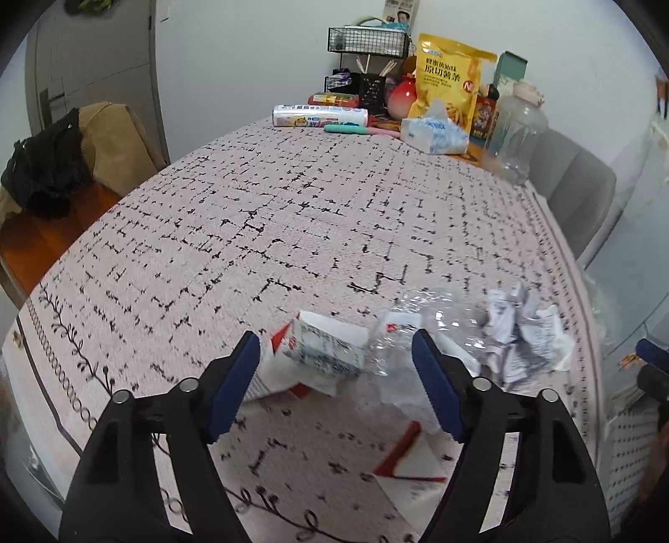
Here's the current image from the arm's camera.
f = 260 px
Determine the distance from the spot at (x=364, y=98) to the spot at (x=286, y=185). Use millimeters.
The distance is about 598 mm.

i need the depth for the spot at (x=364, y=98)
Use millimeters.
The depth is 687 mm.

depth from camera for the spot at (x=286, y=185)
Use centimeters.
I'd estimate 30.8 cm.

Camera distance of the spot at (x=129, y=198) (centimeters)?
Estimated at 28.2 cm.

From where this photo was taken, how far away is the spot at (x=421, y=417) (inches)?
4.5 in, roughly.

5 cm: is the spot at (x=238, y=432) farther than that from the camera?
Yep.

